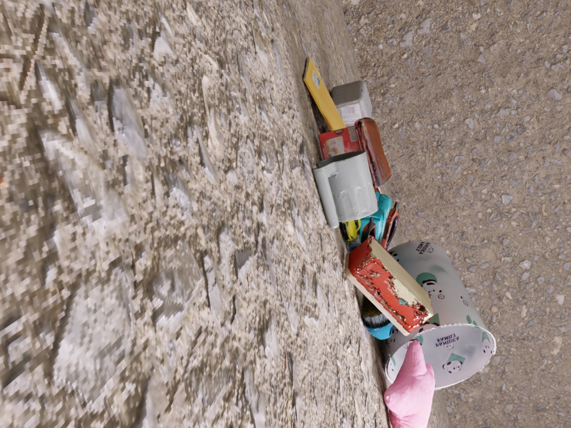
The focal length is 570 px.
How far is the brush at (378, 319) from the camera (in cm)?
106.9
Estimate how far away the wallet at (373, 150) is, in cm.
101.9
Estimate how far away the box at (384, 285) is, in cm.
99.3
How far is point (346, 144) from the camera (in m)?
1.032
